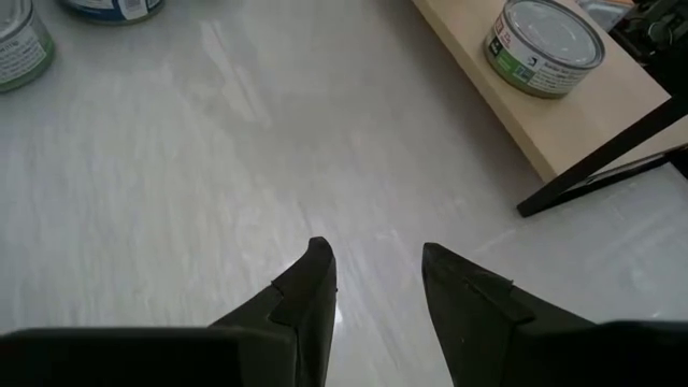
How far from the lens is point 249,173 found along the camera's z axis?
23.6cm

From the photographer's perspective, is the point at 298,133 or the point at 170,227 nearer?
the point at 170,227

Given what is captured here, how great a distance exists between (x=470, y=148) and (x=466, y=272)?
23.5 centimetres

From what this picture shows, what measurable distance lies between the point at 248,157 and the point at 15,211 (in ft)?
0.427

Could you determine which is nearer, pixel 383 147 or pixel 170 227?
pixel 170 227

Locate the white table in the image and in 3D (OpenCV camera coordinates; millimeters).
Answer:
(194,184), at (-101, -7, 223)

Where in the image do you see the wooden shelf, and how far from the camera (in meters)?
[602, 102], 0.295 meters

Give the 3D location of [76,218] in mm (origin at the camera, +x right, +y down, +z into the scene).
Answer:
(-156, 13, 196)

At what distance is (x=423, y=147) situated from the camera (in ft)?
0.936

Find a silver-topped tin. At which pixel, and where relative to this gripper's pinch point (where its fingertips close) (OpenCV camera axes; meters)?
(545, 31), offset (0.137, -0.143, 0.154)

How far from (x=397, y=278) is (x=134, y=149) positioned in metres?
0.189

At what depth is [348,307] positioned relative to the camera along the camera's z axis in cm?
20.6

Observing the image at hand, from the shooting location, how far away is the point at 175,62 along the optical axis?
0.886 ft

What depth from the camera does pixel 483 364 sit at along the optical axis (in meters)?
0.068

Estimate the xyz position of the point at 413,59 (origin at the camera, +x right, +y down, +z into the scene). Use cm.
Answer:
(6.0, -13.4, 34.2)

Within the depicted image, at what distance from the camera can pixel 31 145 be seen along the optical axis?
0.691ft

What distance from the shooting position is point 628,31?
2392mm

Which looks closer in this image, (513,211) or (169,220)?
(169,220)

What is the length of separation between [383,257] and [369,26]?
0.246m

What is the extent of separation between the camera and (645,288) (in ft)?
0.867
